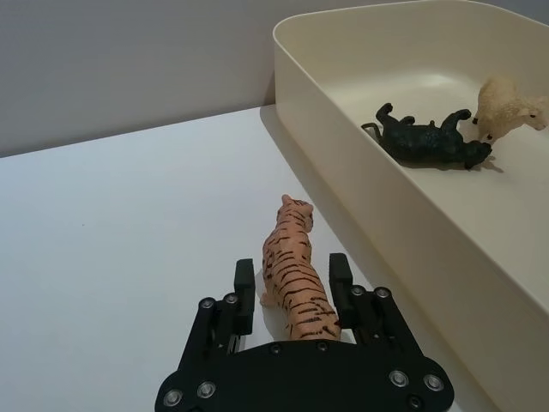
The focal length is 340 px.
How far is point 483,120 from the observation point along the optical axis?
0.893 ft

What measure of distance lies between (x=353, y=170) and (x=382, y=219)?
3.4 cm

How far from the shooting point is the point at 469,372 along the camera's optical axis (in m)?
0.178

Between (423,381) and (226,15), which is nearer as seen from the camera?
(423,381)

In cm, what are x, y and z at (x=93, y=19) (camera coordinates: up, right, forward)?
(12.6, -12.7, 23.3)

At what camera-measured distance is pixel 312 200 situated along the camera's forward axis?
0.259 metres

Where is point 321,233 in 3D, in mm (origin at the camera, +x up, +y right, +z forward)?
(-23, 32, 238)

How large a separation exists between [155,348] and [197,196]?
11.0cm

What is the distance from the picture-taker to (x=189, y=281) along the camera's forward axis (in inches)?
8.10

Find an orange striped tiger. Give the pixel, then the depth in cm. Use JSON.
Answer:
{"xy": [294, 268], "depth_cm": 16.0}

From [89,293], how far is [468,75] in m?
0.411

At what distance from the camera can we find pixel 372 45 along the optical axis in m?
0.339

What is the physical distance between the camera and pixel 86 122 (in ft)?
0.909

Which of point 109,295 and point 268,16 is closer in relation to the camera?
point 109,295

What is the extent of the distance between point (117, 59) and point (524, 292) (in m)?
0.288

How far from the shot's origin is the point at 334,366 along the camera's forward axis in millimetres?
111

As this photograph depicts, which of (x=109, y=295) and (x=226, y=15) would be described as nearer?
(x=109, y=295)

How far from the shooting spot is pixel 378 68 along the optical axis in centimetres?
35.6
